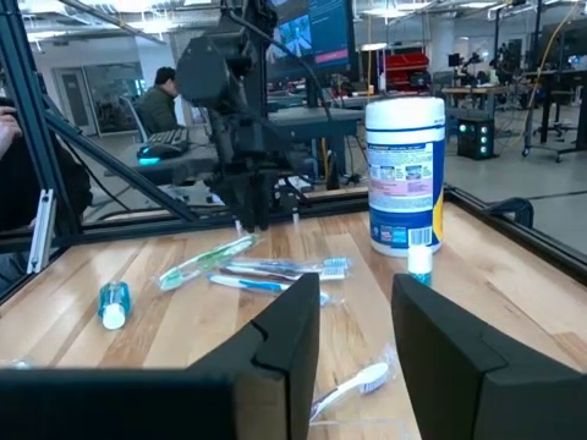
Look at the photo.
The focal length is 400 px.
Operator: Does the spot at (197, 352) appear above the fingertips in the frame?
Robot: No.
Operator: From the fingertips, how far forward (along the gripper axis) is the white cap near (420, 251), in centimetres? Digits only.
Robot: 24.3
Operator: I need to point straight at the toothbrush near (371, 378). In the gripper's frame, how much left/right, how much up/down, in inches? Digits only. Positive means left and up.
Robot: [-1.3, -7.2]
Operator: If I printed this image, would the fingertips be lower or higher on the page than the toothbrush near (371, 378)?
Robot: Higher.
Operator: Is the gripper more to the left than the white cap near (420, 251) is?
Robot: Yes.
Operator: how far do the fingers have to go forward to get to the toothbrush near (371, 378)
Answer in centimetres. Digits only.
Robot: 16.9
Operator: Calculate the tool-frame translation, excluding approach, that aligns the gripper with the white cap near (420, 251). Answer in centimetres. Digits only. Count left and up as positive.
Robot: [-8.4, -10.1]
